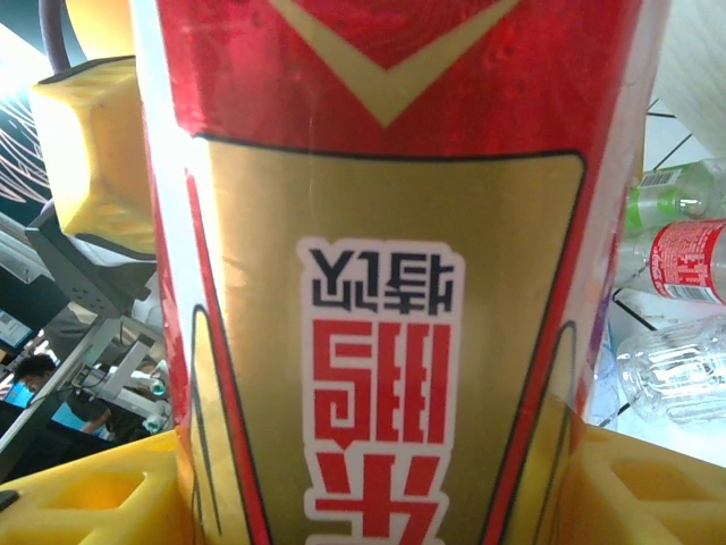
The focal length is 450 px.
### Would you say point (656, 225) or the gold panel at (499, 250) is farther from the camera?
point (656, 225)

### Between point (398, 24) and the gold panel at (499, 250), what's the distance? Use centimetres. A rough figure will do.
3 cm

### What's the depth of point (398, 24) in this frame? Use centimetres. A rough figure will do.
5 cm

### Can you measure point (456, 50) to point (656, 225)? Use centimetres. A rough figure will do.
41 cm

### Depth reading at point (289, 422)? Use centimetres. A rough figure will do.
5 cm

